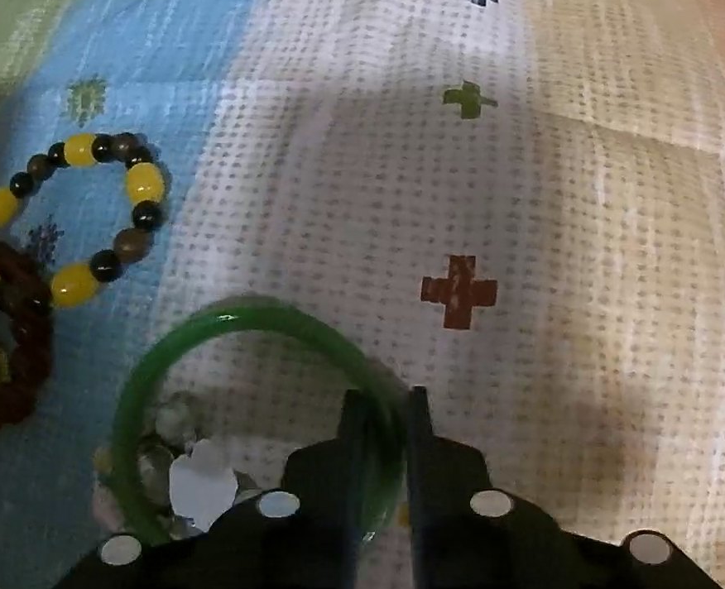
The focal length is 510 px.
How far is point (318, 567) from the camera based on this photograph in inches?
2.67

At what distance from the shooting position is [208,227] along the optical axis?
0.141 metres

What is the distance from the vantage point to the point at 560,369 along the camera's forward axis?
0.119 m

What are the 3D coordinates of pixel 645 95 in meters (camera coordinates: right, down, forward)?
(0.094, -0.067, 0.143)

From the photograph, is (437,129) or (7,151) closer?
(437,129)

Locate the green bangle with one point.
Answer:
(196, 333)

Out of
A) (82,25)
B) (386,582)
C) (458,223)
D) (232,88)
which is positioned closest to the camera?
(386,582)

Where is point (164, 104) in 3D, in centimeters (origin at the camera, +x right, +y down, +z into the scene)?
(-6.9, -6.5, 15.8)

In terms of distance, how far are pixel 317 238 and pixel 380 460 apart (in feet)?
0.197

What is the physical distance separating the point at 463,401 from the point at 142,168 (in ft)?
0.380

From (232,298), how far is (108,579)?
85 millimetres

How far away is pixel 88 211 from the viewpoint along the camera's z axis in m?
0.150

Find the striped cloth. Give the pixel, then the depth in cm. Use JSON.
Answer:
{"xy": [642, 159], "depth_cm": 13.5}

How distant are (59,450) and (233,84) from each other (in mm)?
129

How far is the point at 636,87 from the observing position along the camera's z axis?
0.473 feet

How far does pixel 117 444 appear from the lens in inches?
4.76

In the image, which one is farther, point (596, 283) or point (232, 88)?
point (232, 88)

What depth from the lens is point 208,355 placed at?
0.130 meters

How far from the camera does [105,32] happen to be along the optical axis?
0.574ft
